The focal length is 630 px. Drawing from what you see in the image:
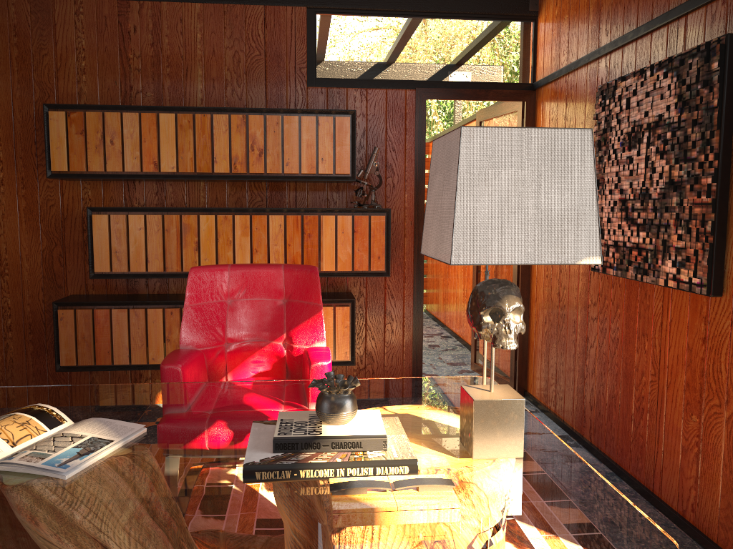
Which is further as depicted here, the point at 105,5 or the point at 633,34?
the point at 105,5

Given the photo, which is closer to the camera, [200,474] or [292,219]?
[200,474]

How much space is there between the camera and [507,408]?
144 cm

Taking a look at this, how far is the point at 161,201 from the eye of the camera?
3.74 metres

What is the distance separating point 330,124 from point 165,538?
2.71 m

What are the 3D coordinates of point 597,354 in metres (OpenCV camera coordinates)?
(1.13, 0.39, 3.11)

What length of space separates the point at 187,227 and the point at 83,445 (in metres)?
2.12

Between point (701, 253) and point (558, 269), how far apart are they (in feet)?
4.54

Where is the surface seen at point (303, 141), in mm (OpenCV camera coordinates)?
(-343, -727, 3476)

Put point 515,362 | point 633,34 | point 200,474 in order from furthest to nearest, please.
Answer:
point 515,362
point 633,34
point 200,474

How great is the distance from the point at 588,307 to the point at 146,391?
2191 millimetres

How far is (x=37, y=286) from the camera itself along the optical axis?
3.72 meters

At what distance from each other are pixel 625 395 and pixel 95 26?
3417mm

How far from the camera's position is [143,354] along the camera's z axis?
3.51m

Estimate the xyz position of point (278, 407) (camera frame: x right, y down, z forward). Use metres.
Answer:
(-0.25, 0.38, 1.82)

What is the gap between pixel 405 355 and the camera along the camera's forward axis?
3987mm

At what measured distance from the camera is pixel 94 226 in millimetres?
3409

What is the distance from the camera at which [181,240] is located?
3.49 metres

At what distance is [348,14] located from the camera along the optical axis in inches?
148

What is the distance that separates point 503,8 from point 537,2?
21 cm

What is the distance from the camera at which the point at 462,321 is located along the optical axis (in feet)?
18.7

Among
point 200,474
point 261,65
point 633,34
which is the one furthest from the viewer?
point 261,65

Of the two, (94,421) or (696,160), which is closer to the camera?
(94,421)
